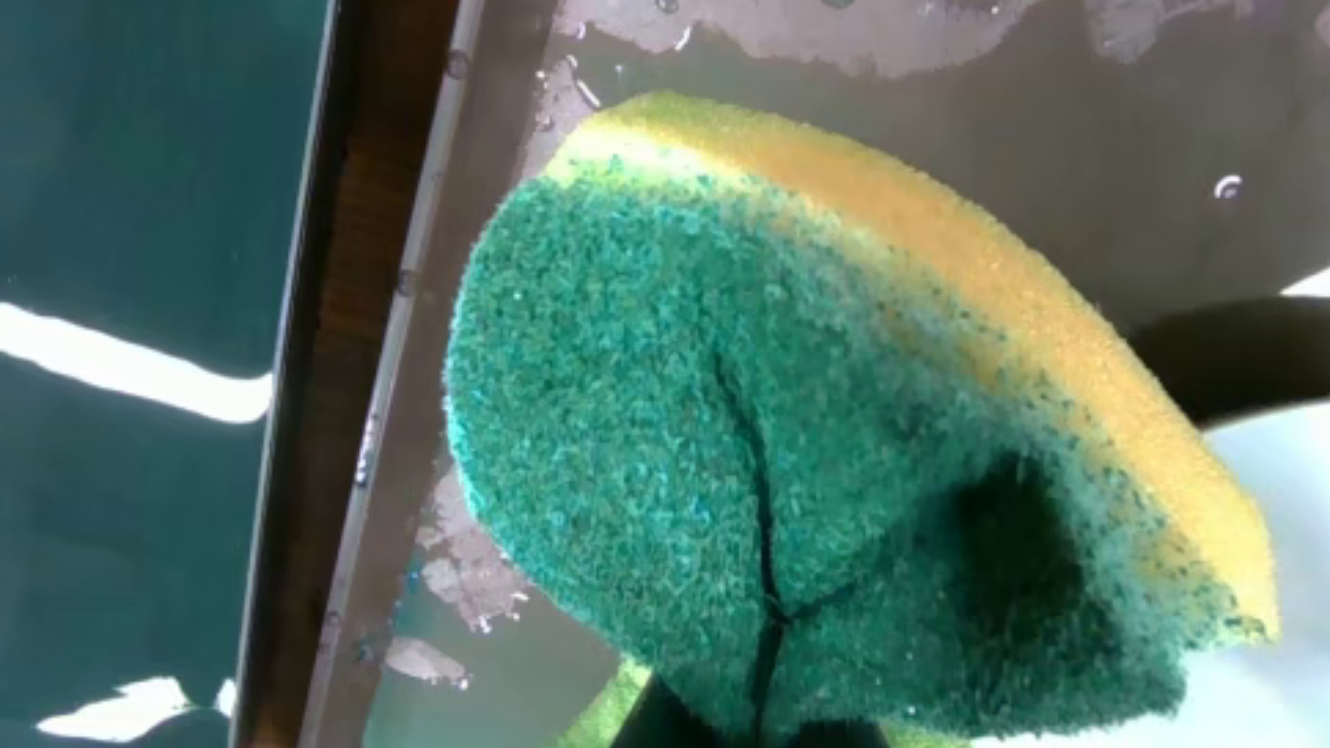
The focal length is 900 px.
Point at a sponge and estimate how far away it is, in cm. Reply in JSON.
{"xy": [839, 468], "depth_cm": 6.9}
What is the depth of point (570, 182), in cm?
7.4
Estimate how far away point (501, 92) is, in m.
0.154
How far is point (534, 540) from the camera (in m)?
0.077
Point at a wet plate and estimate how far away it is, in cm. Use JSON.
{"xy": [1279, 138], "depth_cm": 17.1}
